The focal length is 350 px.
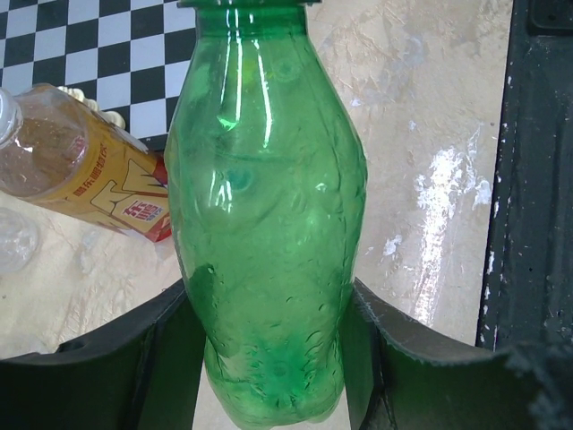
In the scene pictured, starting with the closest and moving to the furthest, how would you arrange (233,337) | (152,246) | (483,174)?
(233,337), (483,174), (152,246)

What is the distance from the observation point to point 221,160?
0.250 feet

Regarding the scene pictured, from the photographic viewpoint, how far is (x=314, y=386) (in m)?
0.11

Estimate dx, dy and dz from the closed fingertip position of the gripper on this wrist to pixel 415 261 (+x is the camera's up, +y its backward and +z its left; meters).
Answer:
(-0.010, -0.130, -0.107)

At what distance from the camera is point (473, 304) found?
10.42 inches

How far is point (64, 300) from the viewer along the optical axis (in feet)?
1.04

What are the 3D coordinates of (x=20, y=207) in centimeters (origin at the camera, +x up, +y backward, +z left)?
(1.0, -34.4, 27.2)

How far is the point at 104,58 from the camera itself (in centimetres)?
34.1

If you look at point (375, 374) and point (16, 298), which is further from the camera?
point (16, 298)

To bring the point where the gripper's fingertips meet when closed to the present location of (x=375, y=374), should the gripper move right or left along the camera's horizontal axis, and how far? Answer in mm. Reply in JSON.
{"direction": "right", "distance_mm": 27}

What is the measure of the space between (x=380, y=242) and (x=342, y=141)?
213mm

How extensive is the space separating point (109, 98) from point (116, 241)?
136 mm

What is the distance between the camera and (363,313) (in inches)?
3.72

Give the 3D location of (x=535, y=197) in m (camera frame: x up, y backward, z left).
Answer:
(0.016, -0.270, -0.191)

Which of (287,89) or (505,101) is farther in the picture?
(505,101)

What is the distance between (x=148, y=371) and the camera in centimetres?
7.9

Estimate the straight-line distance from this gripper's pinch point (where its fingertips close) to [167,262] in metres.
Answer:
0.19

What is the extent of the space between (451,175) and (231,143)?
258mm

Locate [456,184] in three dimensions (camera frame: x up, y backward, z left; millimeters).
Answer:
(27, -286, -135)

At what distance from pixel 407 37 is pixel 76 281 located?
0.38 m

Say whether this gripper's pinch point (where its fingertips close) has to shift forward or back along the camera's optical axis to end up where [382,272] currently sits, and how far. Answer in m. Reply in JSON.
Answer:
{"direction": "forward", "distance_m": 0.132}

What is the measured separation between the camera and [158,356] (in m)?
0.08

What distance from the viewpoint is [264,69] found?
7.4 cm

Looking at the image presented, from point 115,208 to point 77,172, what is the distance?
0.04 m

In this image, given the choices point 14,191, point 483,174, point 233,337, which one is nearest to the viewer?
point 233,337

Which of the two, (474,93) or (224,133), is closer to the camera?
(224,133)

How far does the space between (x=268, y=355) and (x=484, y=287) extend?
8.86 inches
